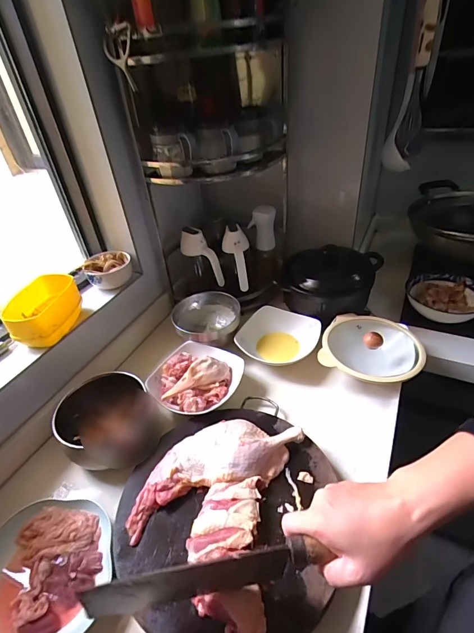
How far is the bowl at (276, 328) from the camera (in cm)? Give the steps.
Endpoints: (241, 327), (315, 348)
Real size ≈ 17.2 cm
Apparent size = sqrt((315 - 241)^2 + (348 - 327)^2) = 77 px
Focal length ≈ 350 px
Depth = focal length * real size / apparent size = 350 * 17.2 / 77 = 78.2 cm
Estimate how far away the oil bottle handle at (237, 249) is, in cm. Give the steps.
Endpoints: (240, 227), (240, 290)
Real size ≈ 15.0 cm
Apparent size = 290 - 227 = 63 px
Depth = focal length * real size / apparent size = 350 * 15.0 / 63 = 83.3 cm
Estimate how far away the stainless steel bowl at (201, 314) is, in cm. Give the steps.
Endpoints: (170, 316), (240, 316)
Real size ≈ 16.3 cm
Apparent size = 240 - 170 = 70 px
Depth = focal length * real size / apparent size = 350 * 16.3 / 70 = 81.5 cm
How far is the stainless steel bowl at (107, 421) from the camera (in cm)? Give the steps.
Endpoints: (67, 456), (152, 399)
Real size ≈ 18.4 cm
Apparent size = sqrt((152 - 67)^2 + (456 - 399)^2) = 102 px
Depth = focal length * real size / apparent size = 350 * 18.4 / 102 = 63.1 cm
